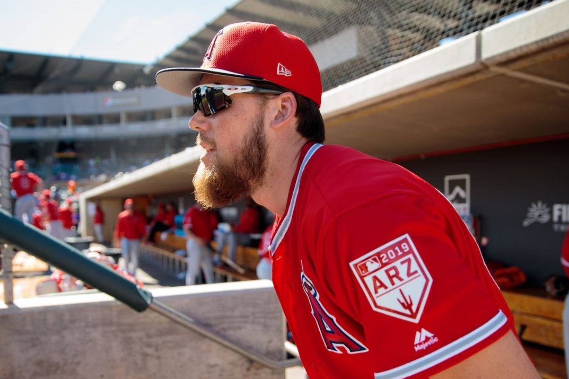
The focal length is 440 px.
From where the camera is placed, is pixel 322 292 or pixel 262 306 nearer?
pixel 322 292

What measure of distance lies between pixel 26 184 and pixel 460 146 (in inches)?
324

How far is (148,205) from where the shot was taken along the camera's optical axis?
20462 mm

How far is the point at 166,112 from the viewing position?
4293 cm

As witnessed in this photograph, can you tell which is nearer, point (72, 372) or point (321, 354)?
point (321, 354)

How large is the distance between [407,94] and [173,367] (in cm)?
236

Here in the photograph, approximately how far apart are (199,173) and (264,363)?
6.05ft

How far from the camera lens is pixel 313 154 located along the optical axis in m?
1.17

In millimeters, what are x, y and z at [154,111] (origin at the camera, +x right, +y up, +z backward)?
(-12907, 7711, -43608)

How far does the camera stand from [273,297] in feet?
9.79

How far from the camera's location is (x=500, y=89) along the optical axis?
2.85m

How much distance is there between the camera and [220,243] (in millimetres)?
10457

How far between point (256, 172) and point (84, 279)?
139cm

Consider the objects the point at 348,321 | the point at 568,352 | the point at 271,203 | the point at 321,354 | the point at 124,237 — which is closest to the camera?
the point at 348,321

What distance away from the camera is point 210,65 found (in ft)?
4.34

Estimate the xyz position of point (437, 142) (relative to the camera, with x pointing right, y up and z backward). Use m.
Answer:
(1.77, 0.55, -5.13)

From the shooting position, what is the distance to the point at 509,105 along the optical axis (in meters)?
3.30

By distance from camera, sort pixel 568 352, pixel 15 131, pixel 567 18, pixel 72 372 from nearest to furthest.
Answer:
pixel 567 18, pixel 72 372, pixel 568 352, pixel 15 131

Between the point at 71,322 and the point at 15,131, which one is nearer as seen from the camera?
the point at 71,322

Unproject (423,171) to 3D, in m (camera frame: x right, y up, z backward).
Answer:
(1.97, 0.26, -6.28)

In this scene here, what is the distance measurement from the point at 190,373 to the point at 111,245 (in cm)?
1976

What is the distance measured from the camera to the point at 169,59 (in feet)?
68.0

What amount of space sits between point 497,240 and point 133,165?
3156cm
